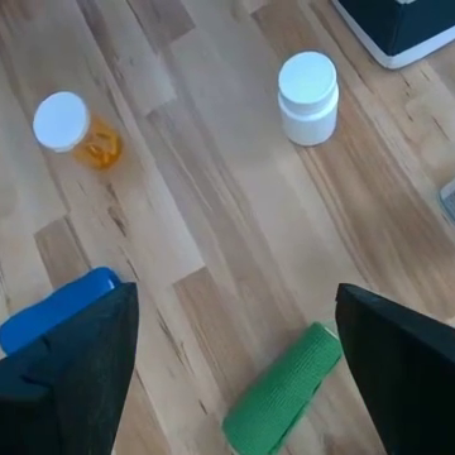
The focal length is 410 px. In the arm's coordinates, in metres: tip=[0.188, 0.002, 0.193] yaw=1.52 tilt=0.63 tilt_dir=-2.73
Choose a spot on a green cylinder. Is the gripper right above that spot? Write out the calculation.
Green cylinder: pixel (283, 387)
Spot straight below the gripper: (308, 308)
Offset right in the image ≈ -0.015 m
Offset up in the image ≈ -0.053 m
Image right, in the arm's axes = (cos(yaw), sin(yaw)) = (cos(1.52), sin(1.52)) = (0.051, 0.999)
Image up, in the arm's axes = (-sin(yaw), cos(yaw)) = (-0.999, 0.051)
Move = offset right * image right + offset up * image up = -0.015 * (0.051, 0.999) + (-0.053) * (-0.999, 0.051) = (0.052, -0.018) m
Goal = tip + move = (0.188, 0.002) + (0.052, -0.018) = (0.240, -0.016) m
Length of the move = sqrt(0.052^2 + (-0.018)^2) = 0.055 m
Lined up (within 0.02 m)? 0.055 >= 0.02, so no
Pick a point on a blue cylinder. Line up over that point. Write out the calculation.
Blue cylinder: pixel (56, 310)
Spot straight below the gripper: (308, 308)
Offset right in the image ≈ -0.193 m
Offset up in the image ≈ -0.003 m
Image right, in the arm's axes = (cos(yaw), sin(yaw)) = (cos(1.52), sin(1.52)) = (0.051, 0.999)
Image up, in the arm's axes = (-sin(yaw), cos(yaw)) = (-0.999, 0.051)
Move = offset right * image right + offset up * image up = -0.193 * (0.051, 0.999) + (-0.003) * (-0.999, 0.051) = (-0.007, -0.193) m
Goal = tip + move = (0.188, 0.002) + (-0.007, -0.193) = (0.181, -0.191) m
Length of the move = sqrt((-0.007)^2 + (-0.193)^2) = 0.193 m
Lined up already (within 0.02 m)? 0.193 >= 0.02, so no
